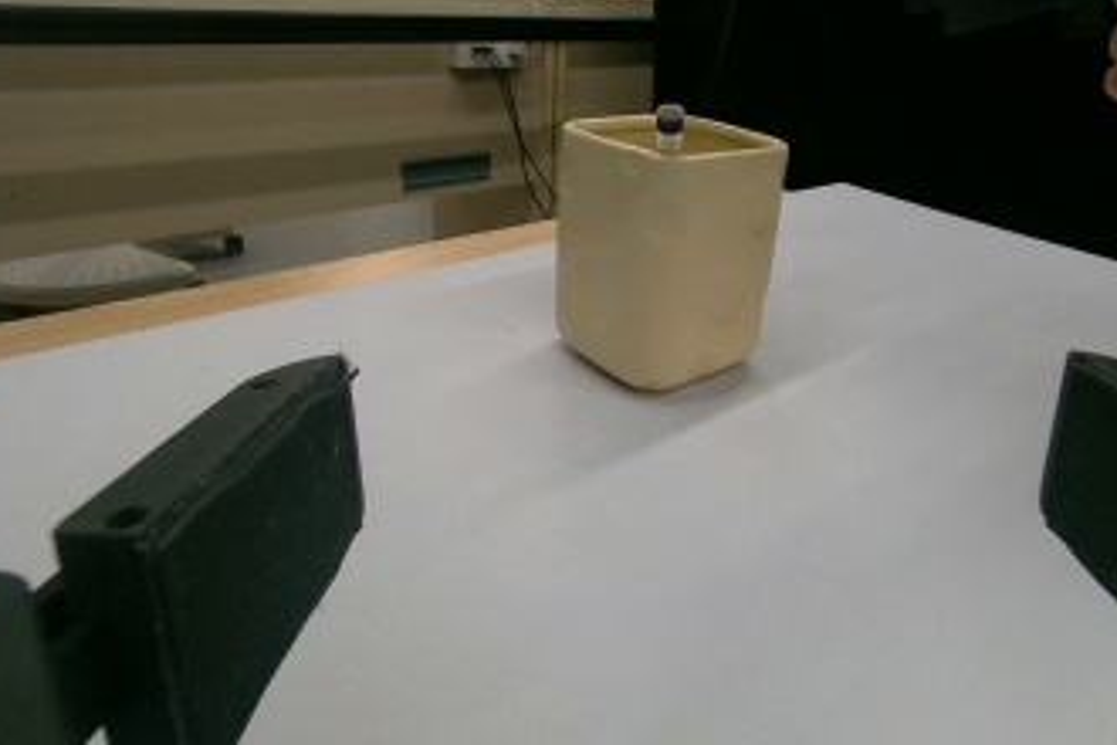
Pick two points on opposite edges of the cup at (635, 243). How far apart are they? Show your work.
Actual size: about 9.8 cm
Edges: (555, 232), (769, 263)
Apparent size = sqrt((769 - 555)^2 + (263 - 232)^2) = 216 px
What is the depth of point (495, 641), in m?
0.21
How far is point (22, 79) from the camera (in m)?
1.07
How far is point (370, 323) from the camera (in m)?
0.38
